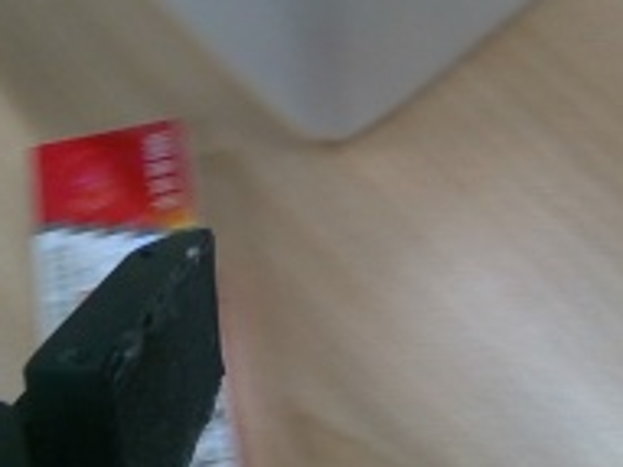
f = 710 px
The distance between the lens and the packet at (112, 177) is 20.1 cm.
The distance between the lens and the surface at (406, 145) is 21.4 cm.
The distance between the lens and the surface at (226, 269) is 20.5 cm.
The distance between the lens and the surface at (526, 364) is 18.6 cm.
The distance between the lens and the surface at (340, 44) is 16.5 cm.
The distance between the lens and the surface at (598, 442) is 17.7 cm.
